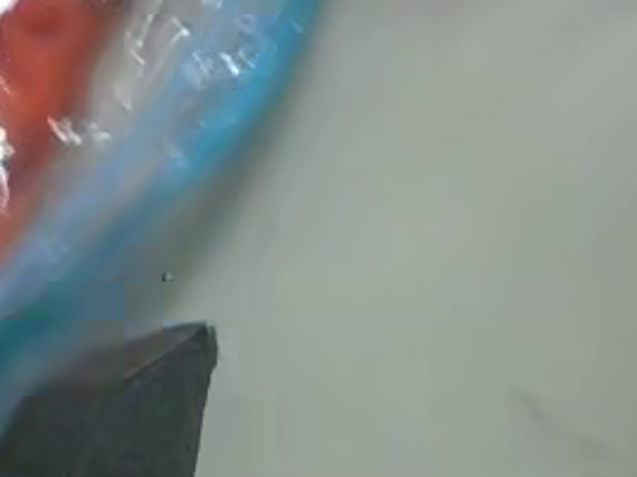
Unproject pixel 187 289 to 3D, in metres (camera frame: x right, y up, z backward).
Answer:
(-0.031, -0.013, -0.233)

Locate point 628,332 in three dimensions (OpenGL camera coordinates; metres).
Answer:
(0.083, -0.025, -0.243)

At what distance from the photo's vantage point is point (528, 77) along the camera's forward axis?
0.946ft

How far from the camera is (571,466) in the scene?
221 millimetres

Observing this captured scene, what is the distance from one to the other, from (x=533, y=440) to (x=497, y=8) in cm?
14.7

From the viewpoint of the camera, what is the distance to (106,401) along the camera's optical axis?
0.08 m

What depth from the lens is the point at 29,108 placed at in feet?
0.76

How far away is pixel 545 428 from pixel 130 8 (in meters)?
0.15

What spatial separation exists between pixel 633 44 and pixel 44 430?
272mm

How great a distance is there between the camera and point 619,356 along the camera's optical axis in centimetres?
23.9

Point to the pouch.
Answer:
(239, 89)

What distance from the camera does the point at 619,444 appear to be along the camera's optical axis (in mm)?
225

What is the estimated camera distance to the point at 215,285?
235 millimetres

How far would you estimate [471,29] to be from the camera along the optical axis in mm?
296

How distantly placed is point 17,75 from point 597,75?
170mm
